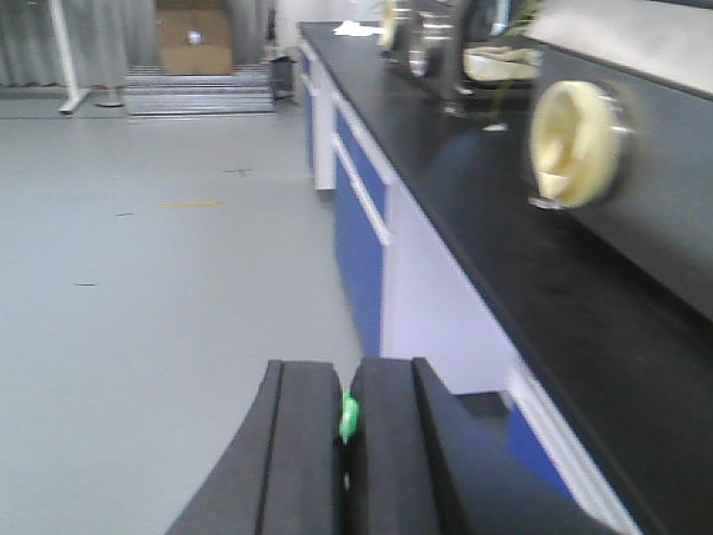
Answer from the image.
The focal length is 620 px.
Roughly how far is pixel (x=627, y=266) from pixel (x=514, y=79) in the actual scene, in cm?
I'd say 76.7 cm.
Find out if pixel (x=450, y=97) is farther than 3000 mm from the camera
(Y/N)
N.
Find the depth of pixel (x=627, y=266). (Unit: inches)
About 30.0 in.
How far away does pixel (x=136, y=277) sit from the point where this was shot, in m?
About 2.192 m from the camera.
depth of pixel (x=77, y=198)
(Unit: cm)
Pixel (x=77, y=198) sits about 280.8 cm away.
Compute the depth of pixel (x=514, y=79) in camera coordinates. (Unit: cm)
Estimated at 139.8 cm.
